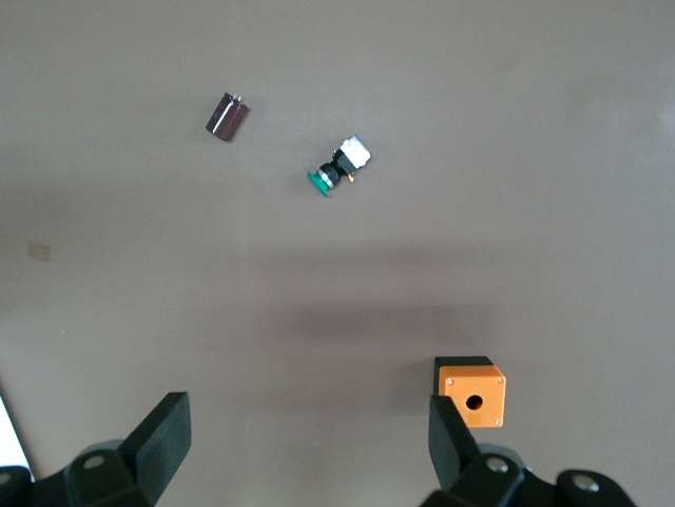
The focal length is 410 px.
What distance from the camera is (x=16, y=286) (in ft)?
1.833

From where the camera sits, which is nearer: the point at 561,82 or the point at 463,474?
the point at 463,474

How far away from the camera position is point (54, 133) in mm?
521

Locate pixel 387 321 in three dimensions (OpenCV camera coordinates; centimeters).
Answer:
(6.5, 9.2, 56.5)

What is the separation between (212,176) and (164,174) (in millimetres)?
64

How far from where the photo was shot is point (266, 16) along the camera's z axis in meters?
0.494

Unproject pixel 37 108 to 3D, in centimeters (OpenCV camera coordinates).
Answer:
(-38.6, -18.7, 51.5)

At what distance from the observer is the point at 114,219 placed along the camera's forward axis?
541 mm

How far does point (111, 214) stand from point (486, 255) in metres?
0.504

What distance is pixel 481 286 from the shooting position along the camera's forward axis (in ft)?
1.819

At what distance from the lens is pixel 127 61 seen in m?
0.504

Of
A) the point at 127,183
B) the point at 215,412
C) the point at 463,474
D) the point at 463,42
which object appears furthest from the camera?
the point at 215,412

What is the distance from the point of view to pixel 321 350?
1.880 ft

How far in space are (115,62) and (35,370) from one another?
44.2 centimetres

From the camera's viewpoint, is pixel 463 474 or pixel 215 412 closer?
pixel 463 474

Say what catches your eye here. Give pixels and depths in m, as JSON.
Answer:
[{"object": "orange box", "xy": [473, 392], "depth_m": 0.518}]

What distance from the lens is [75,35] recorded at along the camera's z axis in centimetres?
49.9

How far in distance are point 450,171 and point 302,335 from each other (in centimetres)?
29.7
